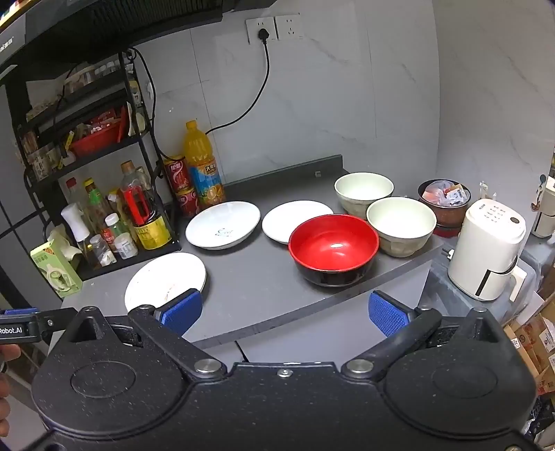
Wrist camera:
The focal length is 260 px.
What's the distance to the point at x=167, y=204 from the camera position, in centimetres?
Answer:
Approx. 77.0 centimetres
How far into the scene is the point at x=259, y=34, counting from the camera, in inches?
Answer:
Approx. 23.2 inches
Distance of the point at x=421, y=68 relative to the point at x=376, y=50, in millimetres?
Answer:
Approx. 250 millimetres
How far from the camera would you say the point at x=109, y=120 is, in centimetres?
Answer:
Approx. 51.4 centimetres
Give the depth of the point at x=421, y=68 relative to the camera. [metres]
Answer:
Approx. 0.799 metres
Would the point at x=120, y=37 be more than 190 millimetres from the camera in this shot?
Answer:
Yes
